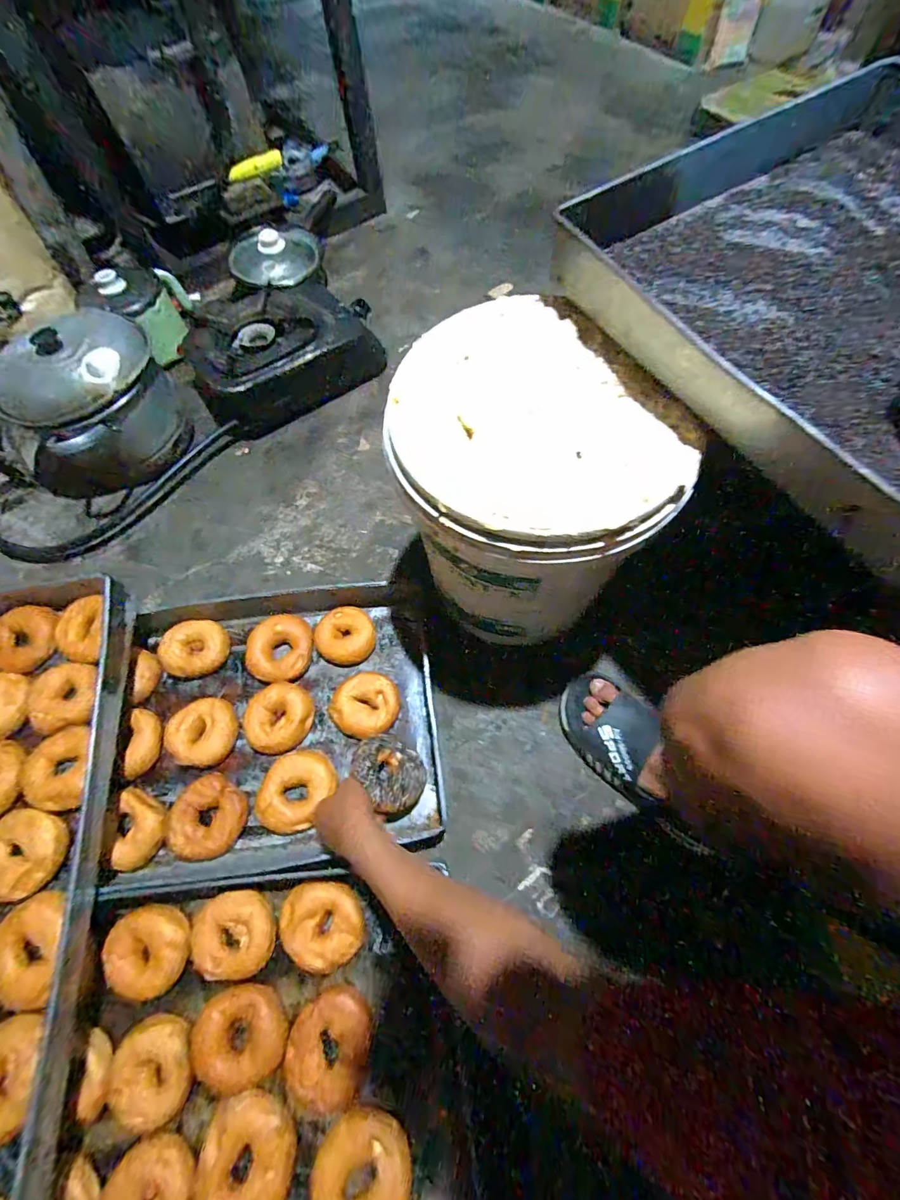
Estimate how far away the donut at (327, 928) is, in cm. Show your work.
Edges: (321, 881), (321, 975)
Actual size ≈ 11.8 cm
Size in the image = 975 − 881 = 94 px
Focal length ≈ 450 px
Depth = focal length × actual size / size in the image = 450 × 11.8 / 94 = 56.5 cm
